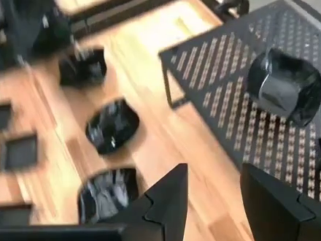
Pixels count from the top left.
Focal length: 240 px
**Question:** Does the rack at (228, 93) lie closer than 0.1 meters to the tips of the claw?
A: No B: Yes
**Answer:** A

